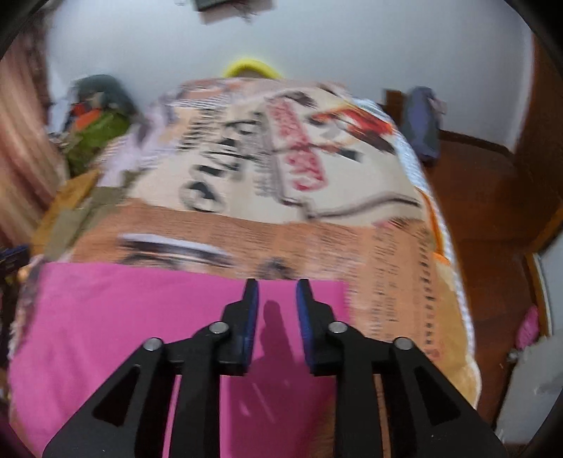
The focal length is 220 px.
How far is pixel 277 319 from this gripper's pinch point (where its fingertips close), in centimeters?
2.8

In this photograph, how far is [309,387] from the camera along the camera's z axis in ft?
0.376

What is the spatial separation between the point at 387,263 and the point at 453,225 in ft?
3.049

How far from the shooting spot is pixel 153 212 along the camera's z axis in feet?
0.738

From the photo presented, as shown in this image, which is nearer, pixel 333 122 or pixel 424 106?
pixel 333 122

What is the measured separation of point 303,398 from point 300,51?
1376mm

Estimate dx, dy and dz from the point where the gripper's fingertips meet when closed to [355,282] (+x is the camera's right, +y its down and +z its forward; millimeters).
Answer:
(63, 2, 32)

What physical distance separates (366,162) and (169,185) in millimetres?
253

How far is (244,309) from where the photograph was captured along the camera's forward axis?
9.1cm

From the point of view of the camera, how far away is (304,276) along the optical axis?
174 millimetres

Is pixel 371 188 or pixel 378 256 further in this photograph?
pixel 371 188

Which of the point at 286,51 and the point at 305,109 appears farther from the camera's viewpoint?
the point at 286,51

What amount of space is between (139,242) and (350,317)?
0.688 ft

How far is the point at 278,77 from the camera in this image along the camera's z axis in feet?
3.408

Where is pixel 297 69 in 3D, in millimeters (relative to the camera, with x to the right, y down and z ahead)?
(129, -950, 989)

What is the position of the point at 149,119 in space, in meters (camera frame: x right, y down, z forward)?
(-0.359, -0.325, 0.481)

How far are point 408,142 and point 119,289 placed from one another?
4.186 feet

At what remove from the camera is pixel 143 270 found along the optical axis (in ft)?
0.555

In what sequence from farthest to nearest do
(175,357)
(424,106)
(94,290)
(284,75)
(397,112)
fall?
(284,75)
(424,106)
(397,112)
(94,290)
(175,357)

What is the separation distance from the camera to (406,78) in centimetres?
87.5

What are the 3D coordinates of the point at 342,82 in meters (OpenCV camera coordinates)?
(0.403, -0.892, 1.012)

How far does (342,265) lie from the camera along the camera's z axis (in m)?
0.171

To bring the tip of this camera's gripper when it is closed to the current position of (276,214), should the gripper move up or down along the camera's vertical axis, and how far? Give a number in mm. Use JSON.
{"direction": "up", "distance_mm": 56}

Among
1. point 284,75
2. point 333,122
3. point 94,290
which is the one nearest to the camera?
point 94,290

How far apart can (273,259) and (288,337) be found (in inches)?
2.80

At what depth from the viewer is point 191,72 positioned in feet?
3.334

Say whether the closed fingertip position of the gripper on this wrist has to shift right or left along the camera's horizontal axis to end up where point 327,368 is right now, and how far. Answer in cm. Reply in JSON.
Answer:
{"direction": "right", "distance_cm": 1.8}
